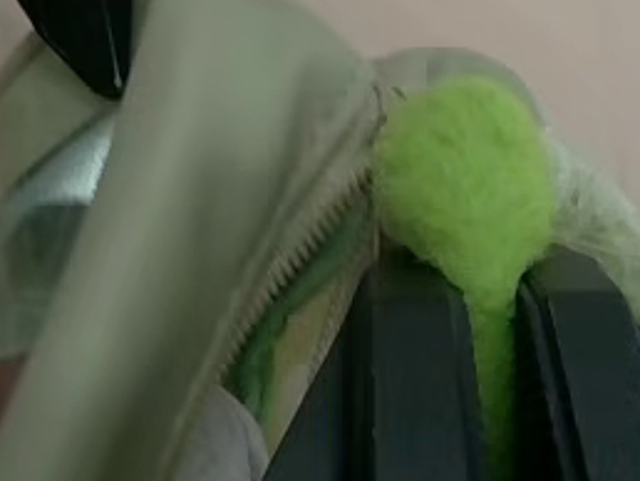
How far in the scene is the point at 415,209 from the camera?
8.6 cm

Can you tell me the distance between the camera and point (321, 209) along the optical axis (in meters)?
0.105

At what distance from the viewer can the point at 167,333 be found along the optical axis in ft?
0.322

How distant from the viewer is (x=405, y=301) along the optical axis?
79mm

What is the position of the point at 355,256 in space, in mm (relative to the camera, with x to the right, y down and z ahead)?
(4, 2, 107)

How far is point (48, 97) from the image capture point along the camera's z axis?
0.161 metres

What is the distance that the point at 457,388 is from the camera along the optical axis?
0.232 ft

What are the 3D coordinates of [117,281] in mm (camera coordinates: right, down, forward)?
(-19, 4, 95)

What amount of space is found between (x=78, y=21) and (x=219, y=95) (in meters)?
0.056

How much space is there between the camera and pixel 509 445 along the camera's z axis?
0.272 ft

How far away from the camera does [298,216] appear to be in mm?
105

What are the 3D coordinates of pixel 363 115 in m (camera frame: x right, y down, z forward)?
(0.005, -0.014, 0.109)

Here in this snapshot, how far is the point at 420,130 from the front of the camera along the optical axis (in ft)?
0.294

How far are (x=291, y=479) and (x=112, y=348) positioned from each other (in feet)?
0.101
